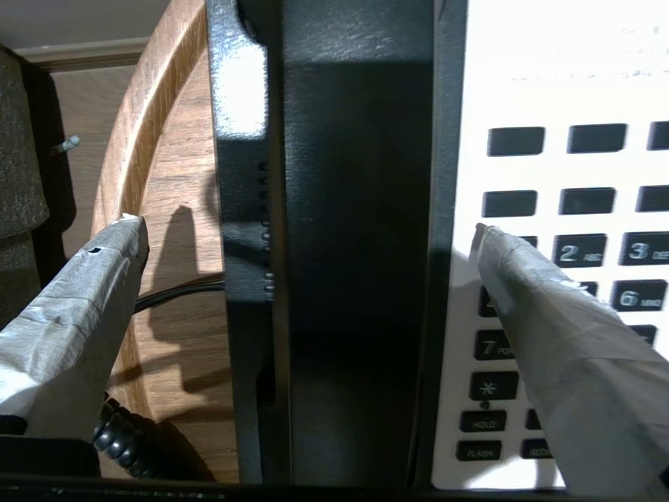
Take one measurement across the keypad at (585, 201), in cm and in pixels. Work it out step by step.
True span ≈ 1.5 cm
Opposite edges: (560, 202), (613, 200)
Span in the image = √((613 − 560)² + (202 − 200)²) = 53 px
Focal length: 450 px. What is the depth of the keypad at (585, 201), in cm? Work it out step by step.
Distance = focal length × true span / span in the image = 450 × 1.5 / 53 = 12.7 cm
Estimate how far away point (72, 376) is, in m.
0.07
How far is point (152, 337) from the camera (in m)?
0.19
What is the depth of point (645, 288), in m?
0.14
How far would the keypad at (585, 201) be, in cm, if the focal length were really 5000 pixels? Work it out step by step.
Distance = focal length × true span / span in the image = 5000 × 1.5 / 53 = 141.5 cm
